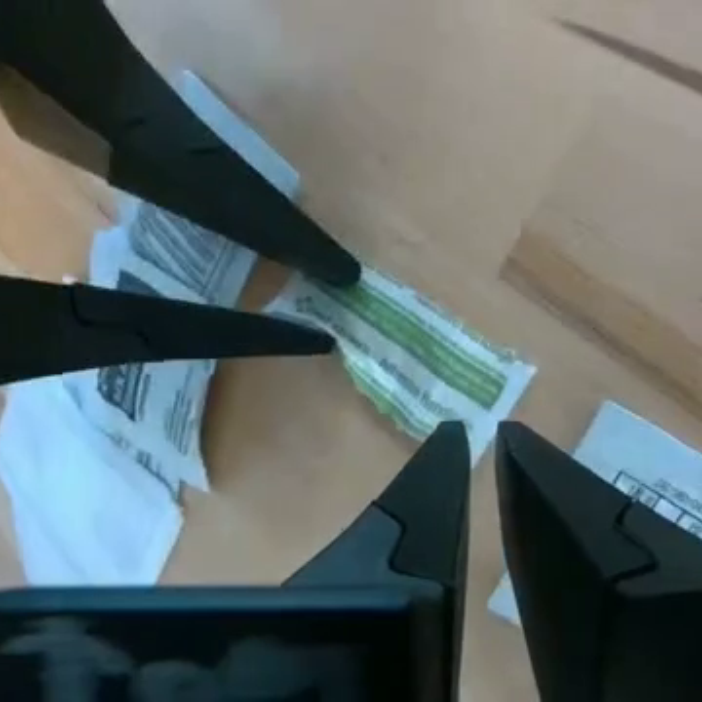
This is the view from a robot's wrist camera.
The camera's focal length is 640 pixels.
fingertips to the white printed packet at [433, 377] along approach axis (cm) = 2
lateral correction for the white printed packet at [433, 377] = left
